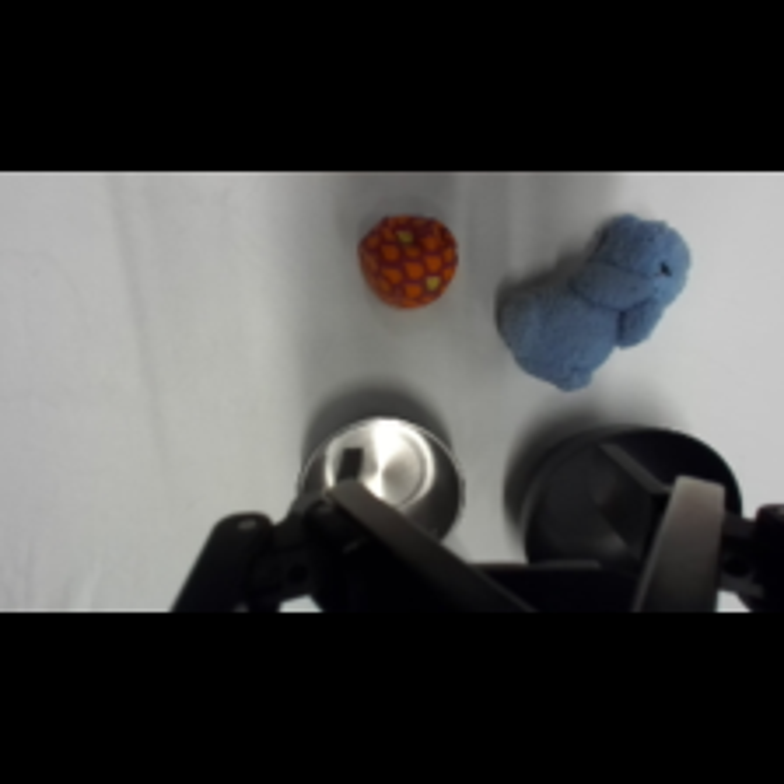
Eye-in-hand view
> Reading the photo row by row from the bottom, which of the cup or the ball would you reach first?
the cup
> If paint floods the photo upward from the bottom, does the cup stay clear of it longer than the ball?
no
